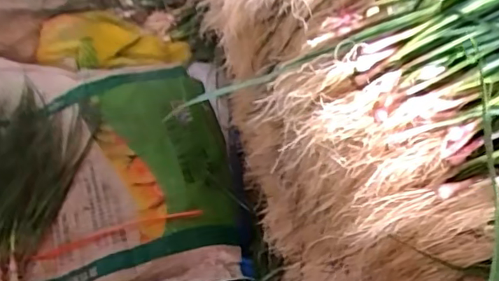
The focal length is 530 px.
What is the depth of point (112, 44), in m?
1.328
